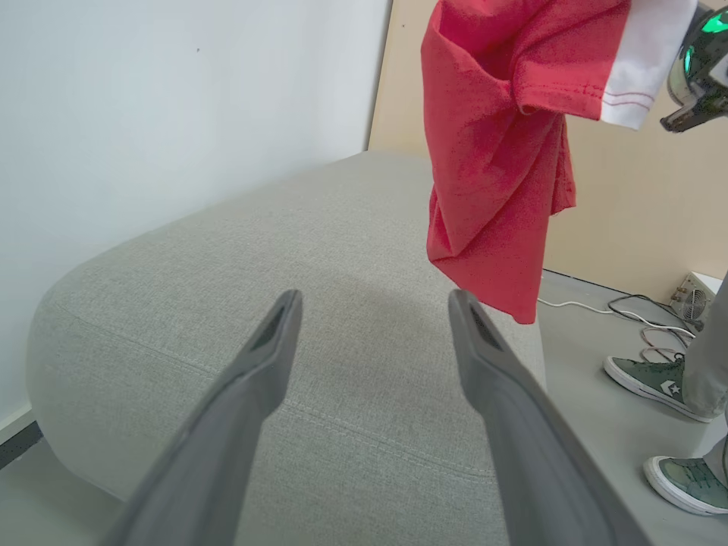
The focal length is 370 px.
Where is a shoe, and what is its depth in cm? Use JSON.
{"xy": [683, 480], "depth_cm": 65.3}
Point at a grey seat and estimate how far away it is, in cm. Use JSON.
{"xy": [373, 471], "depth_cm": 29.2}
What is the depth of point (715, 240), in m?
1.262
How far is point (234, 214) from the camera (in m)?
0.526
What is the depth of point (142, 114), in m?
0.543
